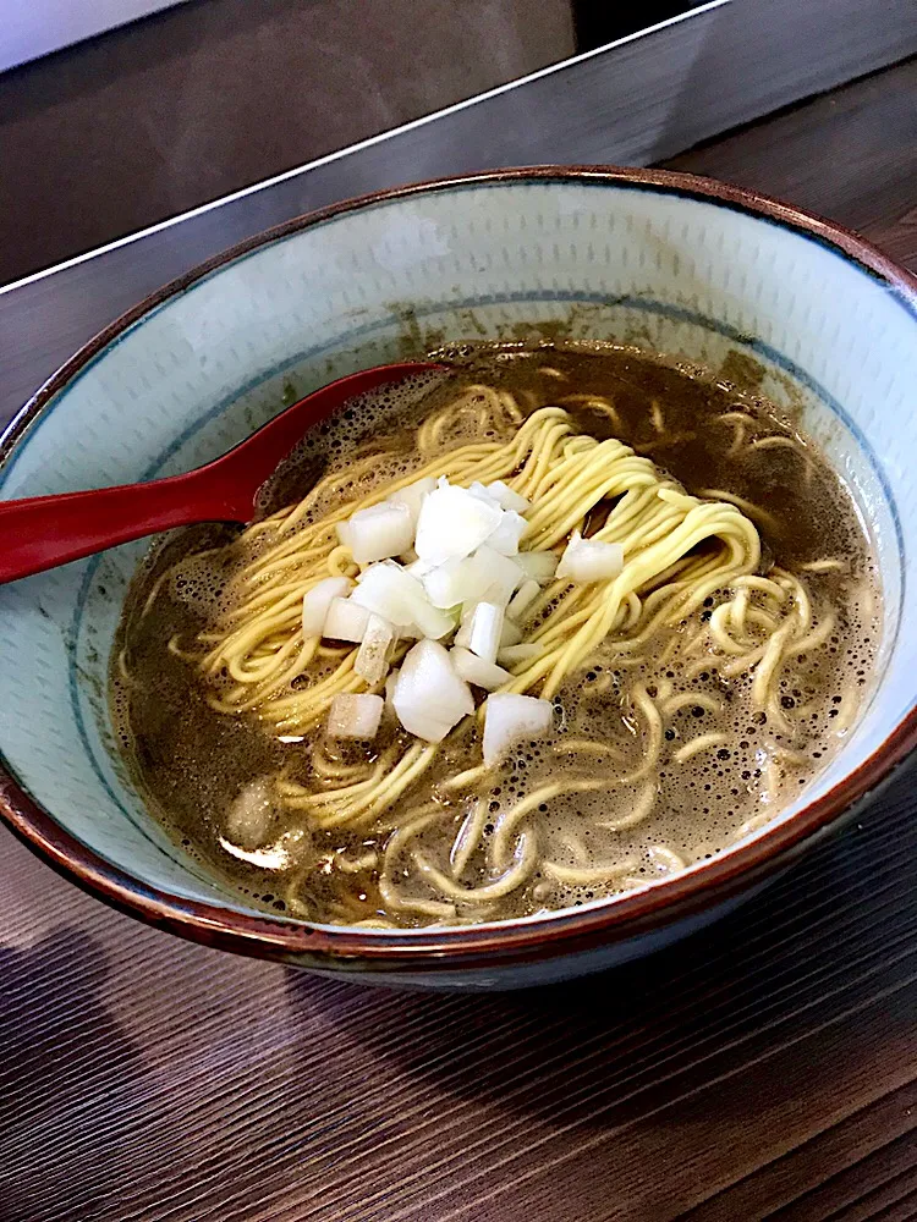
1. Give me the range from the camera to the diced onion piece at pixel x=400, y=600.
about 0.321 m
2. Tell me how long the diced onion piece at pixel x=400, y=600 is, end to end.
about 0.021 m
